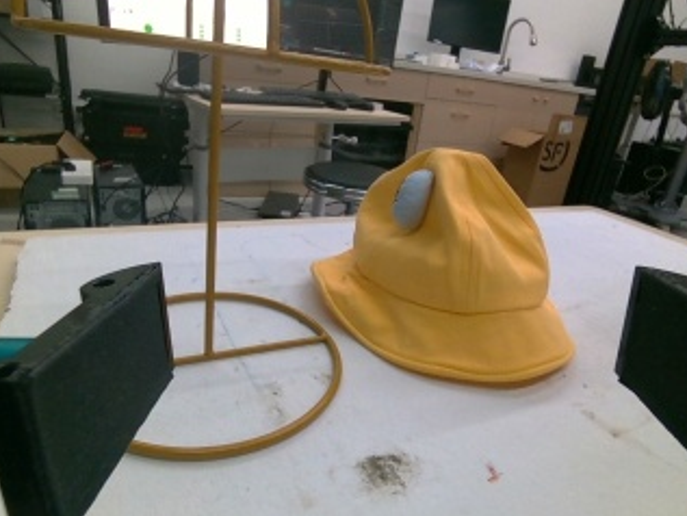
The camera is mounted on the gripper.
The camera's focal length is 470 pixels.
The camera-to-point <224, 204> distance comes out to 2.63 metres.
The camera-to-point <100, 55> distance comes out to 2.75 metres.
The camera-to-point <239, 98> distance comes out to 1.60 metres.
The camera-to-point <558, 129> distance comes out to 2.87 metres.
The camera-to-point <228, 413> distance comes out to 0.25 metres.
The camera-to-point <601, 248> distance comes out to 0.59 metres.
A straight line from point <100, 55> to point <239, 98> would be 1.70 metres long.
